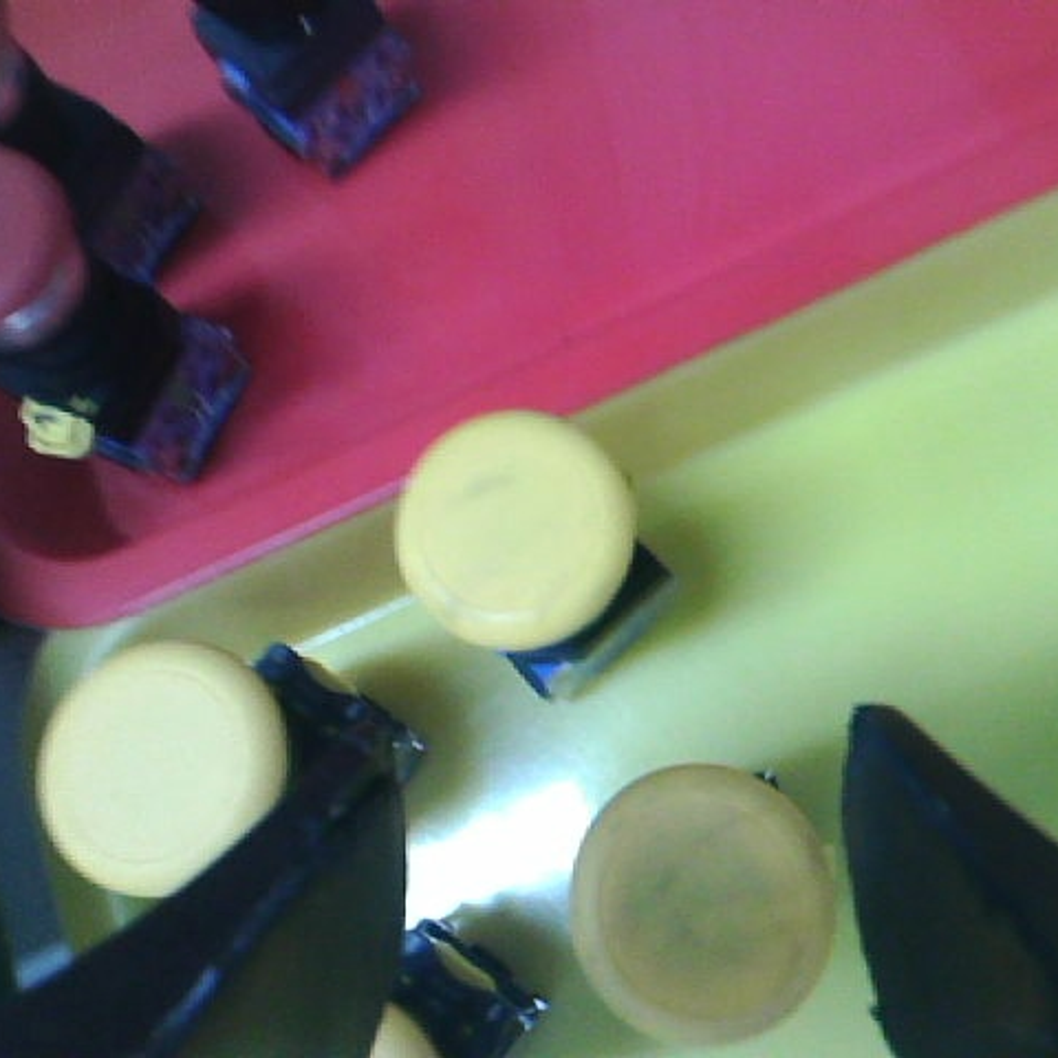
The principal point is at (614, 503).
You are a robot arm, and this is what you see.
1. Determine the vector, in inches, from the camera's origin to the yellow button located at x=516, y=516, with components along x right, y down, z forward.
(-0.6, 0.1, 6.7)
